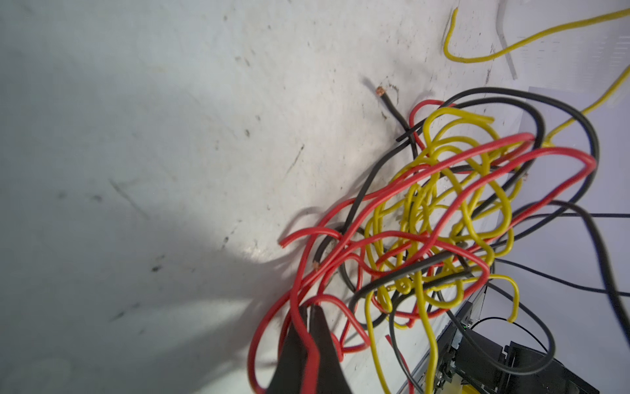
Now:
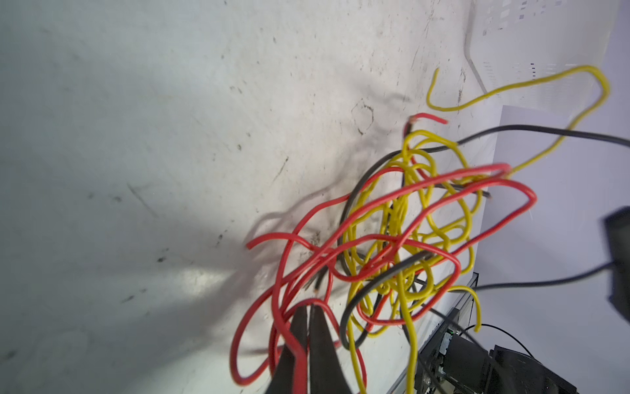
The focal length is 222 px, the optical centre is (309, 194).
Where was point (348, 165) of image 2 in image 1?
[370, 153]
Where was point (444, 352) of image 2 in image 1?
[456, 346]
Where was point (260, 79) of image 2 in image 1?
[271, 49]
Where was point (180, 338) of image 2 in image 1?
[182, 355]
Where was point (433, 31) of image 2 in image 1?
out of view
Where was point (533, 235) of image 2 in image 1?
[555, 227]
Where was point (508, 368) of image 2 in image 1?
[525, 367]
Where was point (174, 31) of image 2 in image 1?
out of view
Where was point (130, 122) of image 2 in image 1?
[108, 100]
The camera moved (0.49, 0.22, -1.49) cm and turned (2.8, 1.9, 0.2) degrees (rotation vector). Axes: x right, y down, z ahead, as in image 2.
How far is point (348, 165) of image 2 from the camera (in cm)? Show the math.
Same point in image 1: (370, 153)
Lens distortion: small
Corrected for the turn = (370, 153) rotated by (-2.8, -1.9, -0.2) degrees = (362, 164)
Parallax in x = 362 - 348 = 14 px
Pixels from centre = 362 - 309 = 53 px
Depth = (focal length × move right - pixels from centre × move ahead) / parallax = (222 × 0.49 - 53 × (-1.49)) / 14 = (108.78 - (-78.97)) / 14 = 187.75 / 14 = 13.4 cm
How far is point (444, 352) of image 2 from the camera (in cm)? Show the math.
Same point in image 1: (456, 346)
Lens distortion: small, but non-square pixels can throw off triangulation
Estimated depth ≈ 37.0 cm
